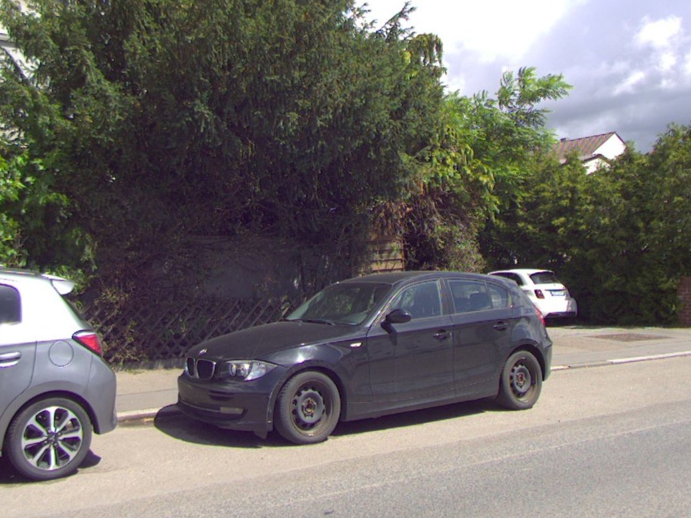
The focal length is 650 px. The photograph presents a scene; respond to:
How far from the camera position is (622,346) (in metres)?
12.1

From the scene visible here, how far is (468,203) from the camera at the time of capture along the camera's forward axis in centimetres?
1243

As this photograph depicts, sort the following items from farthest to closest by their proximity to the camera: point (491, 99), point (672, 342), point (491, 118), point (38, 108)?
point (491, 99) → point (491, 118) → point (672, 342) → point (38, 108)

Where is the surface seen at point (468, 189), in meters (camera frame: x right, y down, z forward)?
(2.19, -1.22, 12.25)

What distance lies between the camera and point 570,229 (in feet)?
64.9

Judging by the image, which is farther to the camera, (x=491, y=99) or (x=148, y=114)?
(x=491, y=99)

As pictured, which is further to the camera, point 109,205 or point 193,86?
point 109,205

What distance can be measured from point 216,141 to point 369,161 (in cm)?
237

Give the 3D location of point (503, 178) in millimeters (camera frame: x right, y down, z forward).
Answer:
(3248, -1633, 14195)

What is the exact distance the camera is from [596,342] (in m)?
12.5

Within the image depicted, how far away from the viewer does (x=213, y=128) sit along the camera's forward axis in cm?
809

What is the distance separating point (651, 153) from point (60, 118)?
14.7m

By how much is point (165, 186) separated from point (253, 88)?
1776 millimetres

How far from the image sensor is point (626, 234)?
1840cm

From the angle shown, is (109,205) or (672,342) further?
(672,342)

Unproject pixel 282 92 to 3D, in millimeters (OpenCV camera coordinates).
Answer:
(-807, -2021, 8163)

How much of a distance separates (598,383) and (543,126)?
734cm

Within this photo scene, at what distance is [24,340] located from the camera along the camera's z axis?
14.3ft

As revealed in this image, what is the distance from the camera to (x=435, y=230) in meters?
11.4

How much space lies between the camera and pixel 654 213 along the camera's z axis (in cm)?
1862

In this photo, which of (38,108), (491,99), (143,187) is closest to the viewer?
(38,108)

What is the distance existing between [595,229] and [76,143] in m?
14.9

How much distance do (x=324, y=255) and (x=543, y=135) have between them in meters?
6.54
